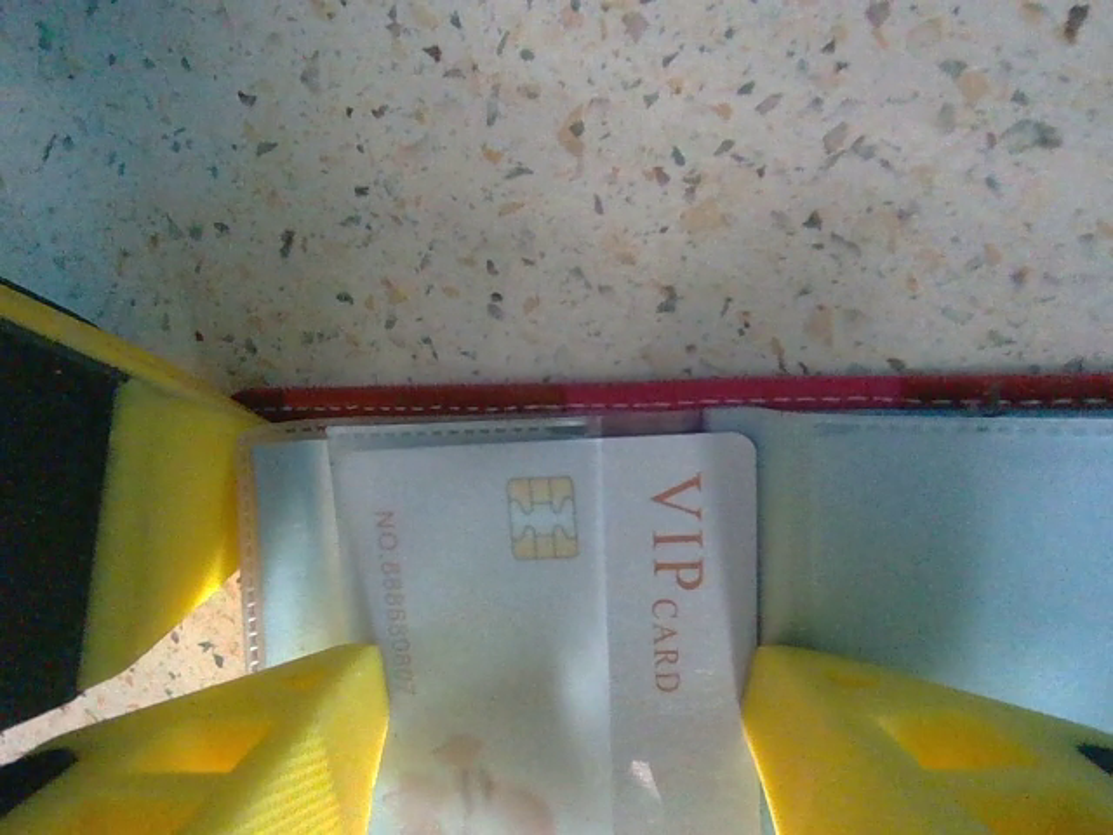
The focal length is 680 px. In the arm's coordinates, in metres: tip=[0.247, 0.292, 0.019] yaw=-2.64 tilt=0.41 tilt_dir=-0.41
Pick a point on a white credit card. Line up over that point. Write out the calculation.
White credit card: at (562, 595)
Spot straight below the gripper: (569, 677)
Offset right in the image ≈ 0.001 m
Offset up in the image ≈ 0.013 m
Image right, in the arm's axes = (cos(yaw), sin(yaw)) = (cos(-2.64), sin(-2.64)) = (-0.877, -0.481)
Image up, in the arm's axes = (-sin(yaw), cos(yaw)) = (0.481, -0.877)
Move = offset right × image right + offset up × image up = 0.001 × (-0.877, -0.481) + 0.013 × (0.481, -0.877) = (0.005, -0.012) m
Goal = tip + move = (0.247, 0.292) + (0.005, -0.012) = (0.252, 0.280) m
Length of the move = √(0.005² + (-0.012)²) = 0.013 m
Lined up before moving (within 0.02 m)? 0.013 < 0.02, so yes
